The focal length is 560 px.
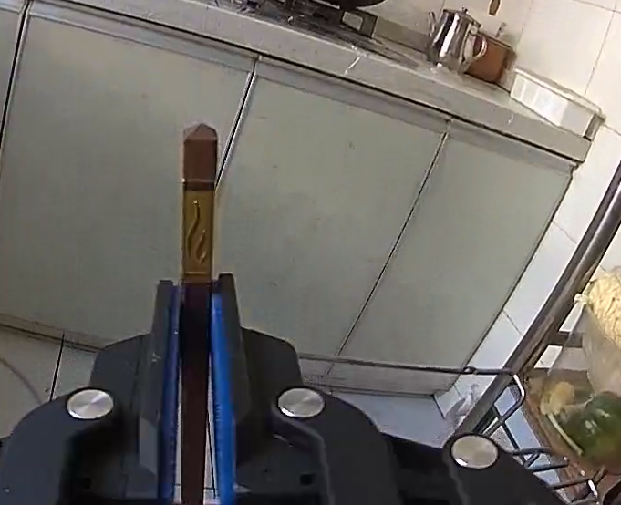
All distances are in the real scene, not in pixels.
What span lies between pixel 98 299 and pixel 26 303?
6.07 inches

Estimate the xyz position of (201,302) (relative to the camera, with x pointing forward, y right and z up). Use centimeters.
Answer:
(12.0, -2.3, -1.1)

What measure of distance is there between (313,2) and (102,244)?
678 millimetres

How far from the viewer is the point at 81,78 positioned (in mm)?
832

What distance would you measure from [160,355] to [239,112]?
87.6 cm

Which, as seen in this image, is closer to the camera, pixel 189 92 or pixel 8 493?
pixel 8 493

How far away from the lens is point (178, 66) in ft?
2.83

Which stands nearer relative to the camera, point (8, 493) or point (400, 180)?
point (8, 493)

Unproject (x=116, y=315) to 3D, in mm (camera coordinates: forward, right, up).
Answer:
(1106, -391, -138)

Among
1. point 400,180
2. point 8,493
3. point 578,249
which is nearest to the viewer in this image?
point 8,493

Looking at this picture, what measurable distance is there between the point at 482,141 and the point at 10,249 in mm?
950

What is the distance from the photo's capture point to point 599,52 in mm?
1138

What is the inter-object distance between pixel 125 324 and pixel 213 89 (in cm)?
52.9

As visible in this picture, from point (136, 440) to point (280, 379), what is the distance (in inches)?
1.07

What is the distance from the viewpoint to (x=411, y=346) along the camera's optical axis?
1.34 m

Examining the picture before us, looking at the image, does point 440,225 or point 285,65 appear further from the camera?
point 440,225

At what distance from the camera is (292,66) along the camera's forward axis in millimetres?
910

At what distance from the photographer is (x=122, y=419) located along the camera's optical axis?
3.32 inches

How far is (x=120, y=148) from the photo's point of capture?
3.001 ft

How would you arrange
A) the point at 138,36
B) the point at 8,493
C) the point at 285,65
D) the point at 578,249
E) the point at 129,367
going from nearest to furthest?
the point at 8,493 < the point at 129,367 < the point at 578,249 < the point at 138,36 < the point at 285,65

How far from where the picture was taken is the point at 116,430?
0.268ft

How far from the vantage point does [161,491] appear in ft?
0.23

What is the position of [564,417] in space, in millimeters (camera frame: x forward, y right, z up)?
(653, 331, -220)
